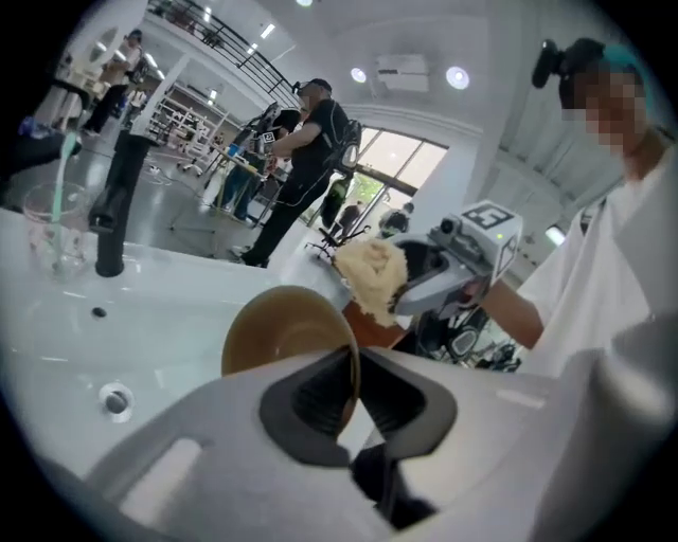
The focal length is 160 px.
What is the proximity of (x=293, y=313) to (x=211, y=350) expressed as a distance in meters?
0.177

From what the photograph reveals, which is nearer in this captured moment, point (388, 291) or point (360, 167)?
point (388, 291)

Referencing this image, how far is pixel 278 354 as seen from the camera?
0.417ft

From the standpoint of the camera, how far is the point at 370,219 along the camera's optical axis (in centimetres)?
436.1

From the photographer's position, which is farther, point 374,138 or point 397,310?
point 374,138

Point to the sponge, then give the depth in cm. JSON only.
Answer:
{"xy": [370, 278], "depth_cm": 12.4}

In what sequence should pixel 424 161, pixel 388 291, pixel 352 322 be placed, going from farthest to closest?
1. pixel 424 161
2. pixel 352 322
3. pixel 388 291

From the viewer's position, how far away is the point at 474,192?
1.943 metres

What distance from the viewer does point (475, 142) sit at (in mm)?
2905

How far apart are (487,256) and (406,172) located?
16.406 ft

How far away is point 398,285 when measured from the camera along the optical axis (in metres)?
0.130

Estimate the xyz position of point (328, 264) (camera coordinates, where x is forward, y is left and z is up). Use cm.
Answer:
(314.0, 36.1, 6.8)

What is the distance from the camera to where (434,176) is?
335.7 cm

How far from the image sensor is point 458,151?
312.4cm

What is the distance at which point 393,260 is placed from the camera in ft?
0.420

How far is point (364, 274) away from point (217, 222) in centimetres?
201.5

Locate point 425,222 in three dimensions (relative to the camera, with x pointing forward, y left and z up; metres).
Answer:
(3.317, -1.757, 1.009)

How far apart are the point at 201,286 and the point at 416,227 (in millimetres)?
3777
